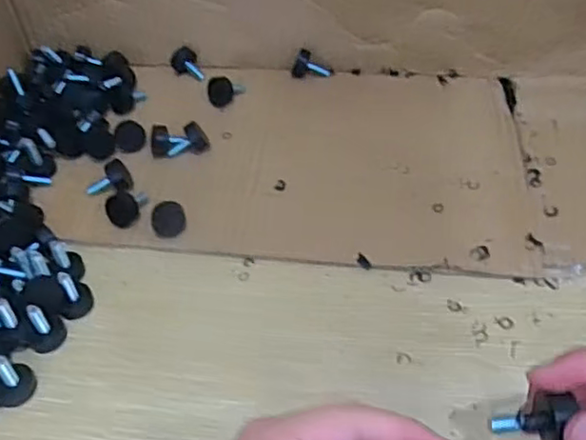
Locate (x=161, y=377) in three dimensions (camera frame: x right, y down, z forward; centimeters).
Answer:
(-8.3, 9.9, 38.9)

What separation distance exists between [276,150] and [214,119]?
7.2 cm

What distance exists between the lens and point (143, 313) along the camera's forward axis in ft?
1.373

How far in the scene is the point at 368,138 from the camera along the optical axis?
512 mm

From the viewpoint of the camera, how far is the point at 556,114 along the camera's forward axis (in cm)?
54.1

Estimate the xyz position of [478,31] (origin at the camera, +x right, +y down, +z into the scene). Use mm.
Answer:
(164, -166, 544)

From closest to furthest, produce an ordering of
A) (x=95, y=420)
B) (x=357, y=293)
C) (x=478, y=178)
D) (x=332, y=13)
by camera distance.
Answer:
1. (x=95, y=420)
2. (x=357, y=293)
3. (x=478, y=178)
4. (x=332, y=13)

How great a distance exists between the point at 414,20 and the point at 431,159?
0.137m

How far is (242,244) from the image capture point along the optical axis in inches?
17.80

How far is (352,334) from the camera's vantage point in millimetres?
402

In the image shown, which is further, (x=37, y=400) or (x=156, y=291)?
(x=156, y=291)

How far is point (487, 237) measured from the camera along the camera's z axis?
0.446m

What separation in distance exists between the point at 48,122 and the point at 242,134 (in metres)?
0.163

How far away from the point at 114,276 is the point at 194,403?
113mm

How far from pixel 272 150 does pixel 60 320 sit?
0.696 feet

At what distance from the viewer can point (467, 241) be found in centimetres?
44.4

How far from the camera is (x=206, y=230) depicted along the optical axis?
0.458 m

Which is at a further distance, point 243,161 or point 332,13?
point 332,13

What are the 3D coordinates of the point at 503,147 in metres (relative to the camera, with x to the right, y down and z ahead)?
(0.174, -0.060, 0.510)

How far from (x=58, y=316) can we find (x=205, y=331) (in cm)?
9.5

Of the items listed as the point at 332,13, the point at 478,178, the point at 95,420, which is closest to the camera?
the point at 95,420

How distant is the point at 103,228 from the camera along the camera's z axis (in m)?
0.462

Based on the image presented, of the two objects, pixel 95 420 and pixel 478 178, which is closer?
pixel 95 420
